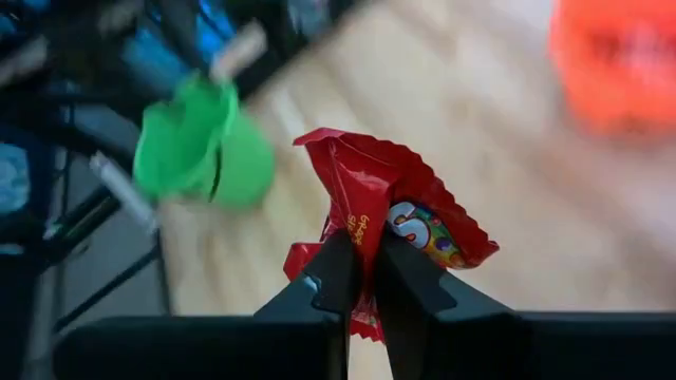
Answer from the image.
the bright red candy packet at 386,215 distance to camera - 9 centimetres
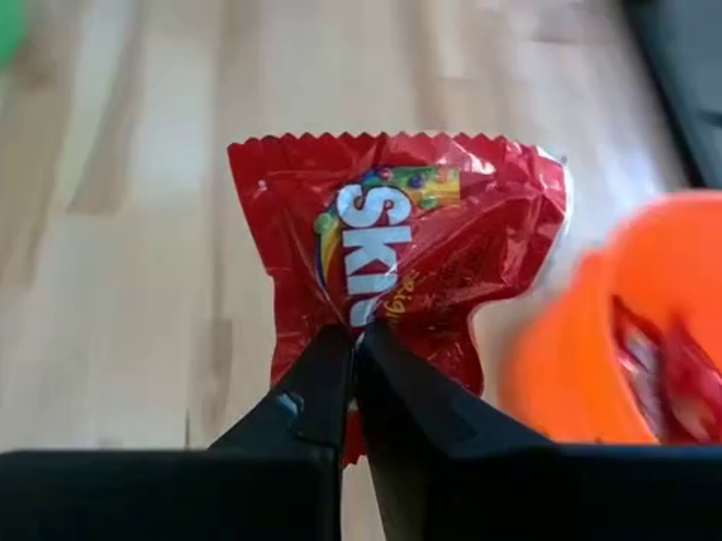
the red candy packet at 394,278 distance to camera - 10 centimetres
